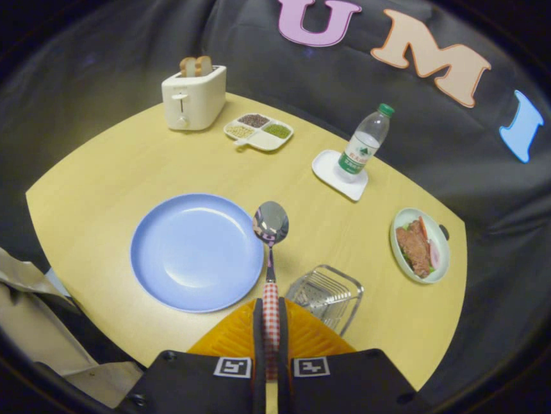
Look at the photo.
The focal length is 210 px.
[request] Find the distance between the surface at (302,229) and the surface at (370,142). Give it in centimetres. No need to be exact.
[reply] Somewhere around 24 cm.
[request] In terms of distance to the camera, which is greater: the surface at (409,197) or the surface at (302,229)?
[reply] The surface at (409,197) sits farther back.
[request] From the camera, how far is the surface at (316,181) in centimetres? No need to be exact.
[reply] Its depth is about 46 cm.
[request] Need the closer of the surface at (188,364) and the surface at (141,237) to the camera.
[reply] The surface at (188,364) is in front.
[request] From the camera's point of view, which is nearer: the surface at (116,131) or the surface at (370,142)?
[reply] The surface at (370,142) sits closer.
